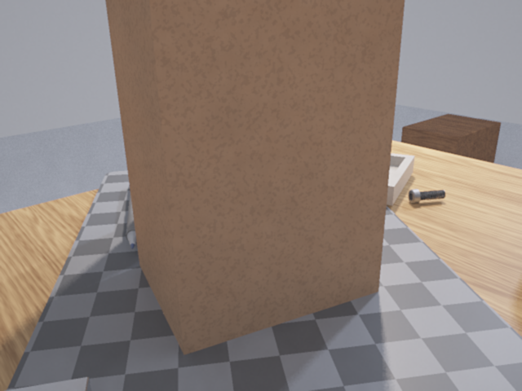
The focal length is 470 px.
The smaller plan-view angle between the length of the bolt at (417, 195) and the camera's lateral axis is 10°.
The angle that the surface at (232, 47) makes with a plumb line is 0°.
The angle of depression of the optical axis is 22°.
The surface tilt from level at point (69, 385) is 0°.
